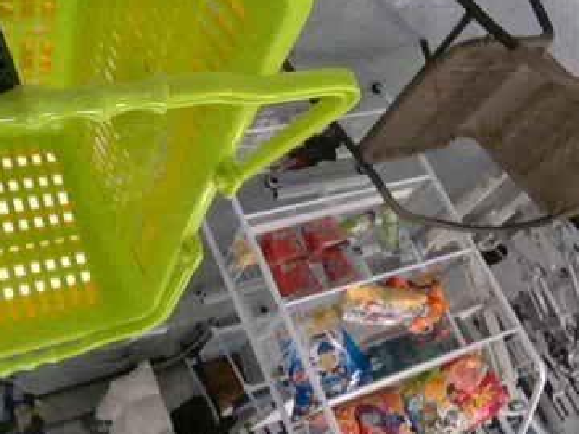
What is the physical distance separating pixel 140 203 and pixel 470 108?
1428mm

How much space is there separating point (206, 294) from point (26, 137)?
2.739 meters

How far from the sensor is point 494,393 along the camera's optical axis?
1.988m

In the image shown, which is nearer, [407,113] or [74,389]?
[407,113]

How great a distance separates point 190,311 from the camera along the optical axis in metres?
3.422

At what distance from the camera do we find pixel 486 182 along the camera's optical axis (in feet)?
11.349

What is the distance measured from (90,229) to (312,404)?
132.7cm

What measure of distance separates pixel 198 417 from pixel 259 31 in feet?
11.449

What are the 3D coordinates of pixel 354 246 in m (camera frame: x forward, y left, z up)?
(2.033, -0.204, -0.097)

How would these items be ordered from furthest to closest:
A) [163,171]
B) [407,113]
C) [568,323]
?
1. [568,323]
2. [407,113]
3. [163,171]

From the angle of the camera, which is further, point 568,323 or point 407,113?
point 568,323

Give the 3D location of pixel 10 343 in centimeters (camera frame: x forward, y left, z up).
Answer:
(45.6, 21.0, -9.5)

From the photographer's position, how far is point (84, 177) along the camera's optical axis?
0.523m

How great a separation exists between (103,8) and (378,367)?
2.007 metres

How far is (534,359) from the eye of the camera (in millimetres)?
1852

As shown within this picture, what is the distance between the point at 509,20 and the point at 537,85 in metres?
0.647

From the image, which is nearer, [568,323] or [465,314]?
[465,314]

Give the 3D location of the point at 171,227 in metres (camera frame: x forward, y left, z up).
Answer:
(0.414, 0.078, -0.007)

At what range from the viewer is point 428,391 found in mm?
1884

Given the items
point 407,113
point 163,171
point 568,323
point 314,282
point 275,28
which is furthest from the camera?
point 568,323

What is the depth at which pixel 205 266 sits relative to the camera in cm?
298.8

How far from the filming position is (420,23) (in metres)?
2.021

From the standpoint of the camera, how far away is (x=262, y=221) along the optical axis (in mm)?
1831
